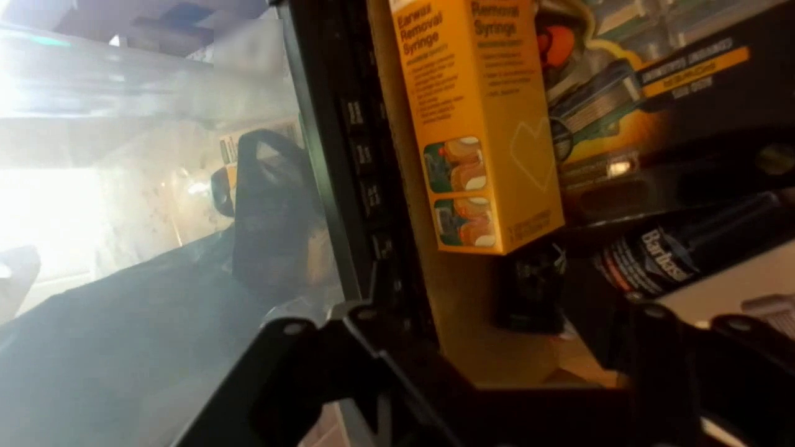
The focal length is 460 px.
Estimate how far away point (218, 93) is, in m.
0.460
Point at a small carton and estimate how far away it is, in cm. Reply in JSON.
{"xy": [467, 44], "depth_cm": 18.1}
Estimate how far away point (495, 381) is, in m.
0.238
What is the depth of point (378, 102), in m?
0.211
